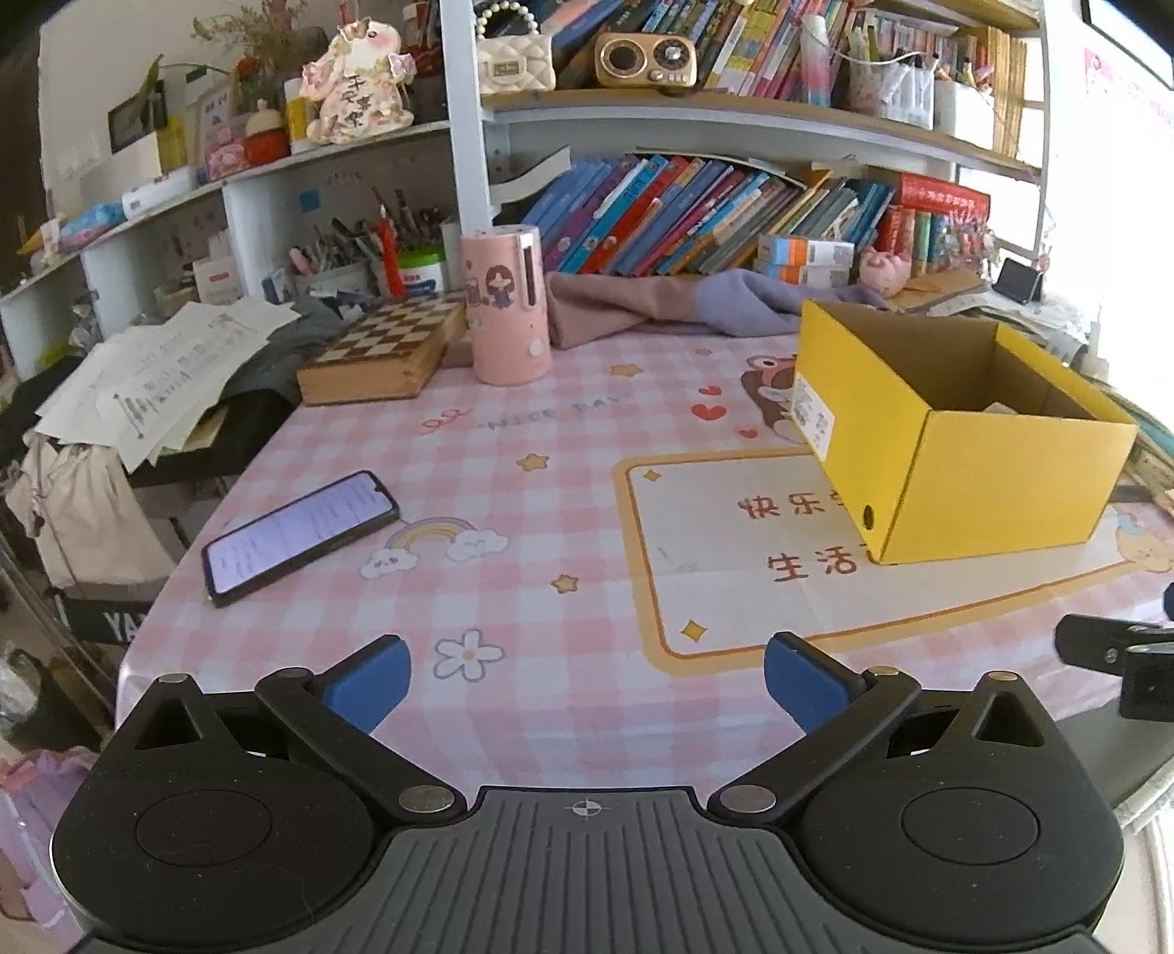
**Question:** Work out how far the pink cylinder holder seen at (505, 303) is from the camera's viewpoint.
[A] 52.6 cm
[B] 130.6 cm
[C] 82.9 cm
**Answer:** [A] 52.6 cm

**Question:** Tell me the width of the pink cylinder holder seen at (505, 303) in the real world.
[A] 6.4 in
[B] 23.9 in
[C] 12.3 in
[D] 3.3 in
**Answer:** [D] 3.3 in

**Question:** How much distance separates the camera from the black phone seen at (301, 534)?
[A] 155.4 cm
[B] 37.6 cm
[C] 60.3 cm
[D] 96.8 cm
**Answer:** [B] 37.6 cm

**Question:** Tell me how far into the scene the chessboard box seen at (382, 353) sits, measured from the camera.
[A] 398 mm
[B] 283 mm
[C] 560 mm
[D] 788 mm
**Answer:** [C] 560 mm

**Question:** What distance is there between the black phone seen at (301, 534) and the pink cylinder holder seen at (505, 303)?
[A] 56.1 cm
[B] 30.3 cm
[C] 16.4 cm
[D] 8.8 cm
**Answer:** [B] 30.3 cm

